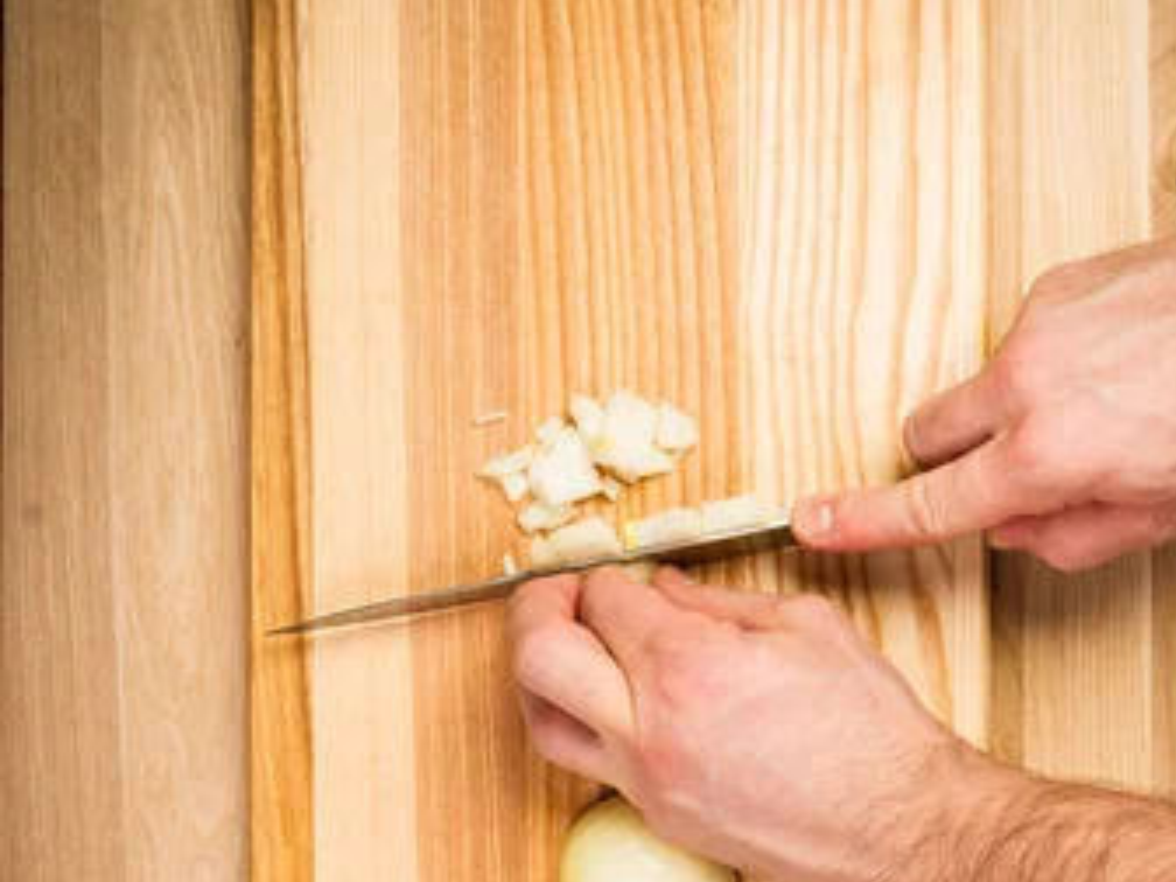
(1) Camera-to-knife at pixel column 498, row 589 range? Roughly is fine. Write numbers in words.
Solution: seventy-seven centimetres
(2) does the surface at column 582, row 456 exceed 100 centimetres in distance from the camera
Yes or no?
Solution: no
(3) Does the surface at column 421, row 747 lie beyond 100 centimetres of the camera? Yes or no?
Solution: no
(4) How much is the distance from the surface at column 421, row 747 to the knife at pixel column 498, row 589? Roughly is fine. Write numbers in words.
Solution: six centimetres
